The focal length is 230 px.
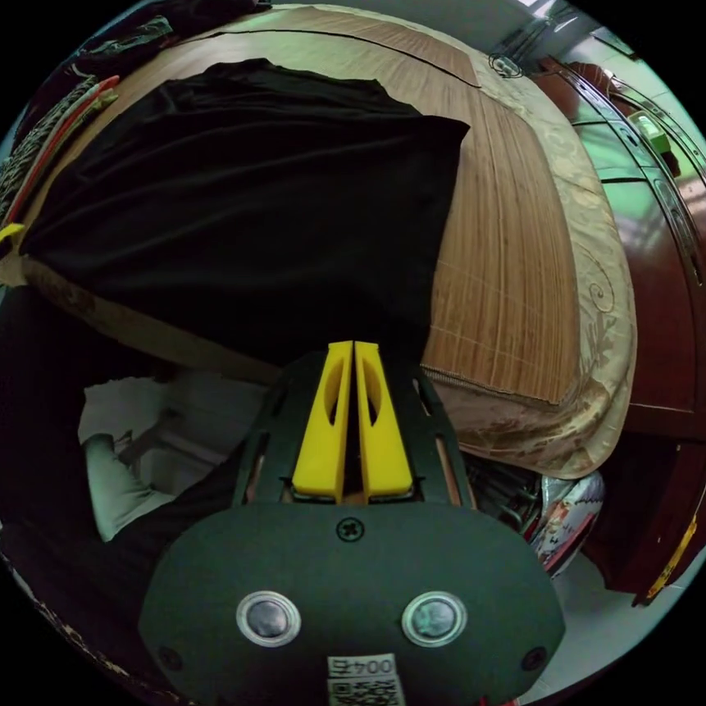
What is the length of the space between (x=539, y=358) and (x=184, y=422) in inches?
43.89

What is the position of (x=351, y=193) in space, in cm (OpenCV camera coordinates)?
(-0.3, -17.9, 22.2)

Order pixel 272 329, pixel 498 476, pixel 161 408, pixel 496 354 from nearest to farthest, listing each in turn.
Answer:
pixel 272 329 < pixel 496 354 < pixel 498 476 < pixel 161 408

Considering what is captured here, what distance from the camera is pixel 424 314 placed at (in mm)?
220

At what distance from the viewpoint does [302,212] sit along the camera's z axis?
0.208 m

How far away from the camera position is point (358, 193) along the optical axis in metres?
0.224

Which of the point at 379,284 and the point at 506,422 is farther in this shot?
the point at 506,422

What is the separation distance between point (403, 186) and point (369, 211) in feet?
0.240

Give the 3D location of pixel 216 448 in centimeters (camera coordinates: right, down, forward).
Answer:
(-54.2, 37.2, 76.2)

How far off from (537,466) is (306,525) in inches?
22.08

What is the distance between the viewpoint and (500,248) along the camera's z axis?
0.941 ft

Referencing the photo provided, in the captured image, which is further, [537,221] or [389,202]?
[537,221]

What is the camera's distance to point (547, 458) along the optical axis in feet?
1.129

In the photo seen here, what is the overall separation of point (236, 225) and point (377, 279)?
15.4 cm

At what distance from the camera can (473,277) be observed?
270mm

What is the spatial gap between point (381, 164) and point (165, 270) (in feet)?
0.922

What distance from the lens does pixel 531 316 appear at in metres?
0.284

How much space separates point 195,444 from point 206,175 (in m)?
0.926

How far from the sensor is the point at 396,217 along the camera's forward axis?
23.4cm

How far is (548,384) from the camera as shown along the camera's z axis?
28.1 centimetres

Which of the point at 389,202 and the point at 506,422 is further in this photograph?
the point at 506,422

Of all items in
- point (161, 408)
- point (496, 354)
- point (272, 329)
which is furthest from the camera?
point (161, 408)

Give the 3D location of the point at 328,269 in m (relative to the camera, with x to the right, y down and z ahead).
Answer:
(-0.023, -0.078, 0.204)
